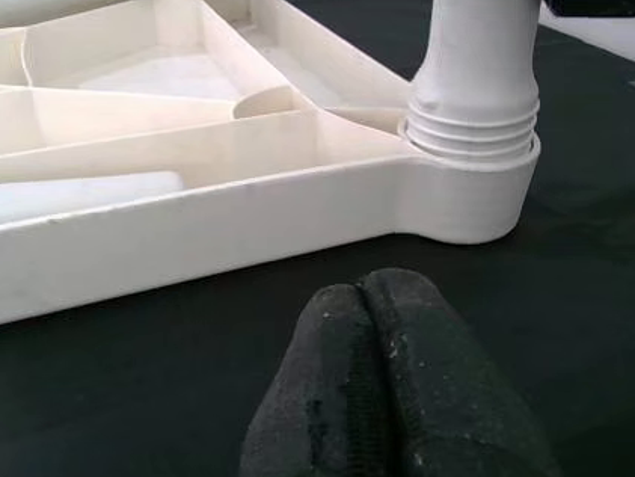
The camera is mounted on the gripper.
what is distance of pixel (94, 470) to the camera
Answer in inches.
Roughly 6.9 inches.
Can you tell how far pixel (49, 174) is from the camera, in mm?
Estimated at 231 millimeters.
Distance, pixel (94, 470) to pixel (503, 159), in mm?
I'd say 176 millimeters.
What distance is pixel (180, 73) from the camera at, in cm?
Approximately 38.0 centimeters.
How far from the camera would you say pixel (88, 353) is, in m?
Looks like 0.209 meters.
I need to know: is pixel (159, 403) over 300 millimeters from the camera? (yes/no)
No.
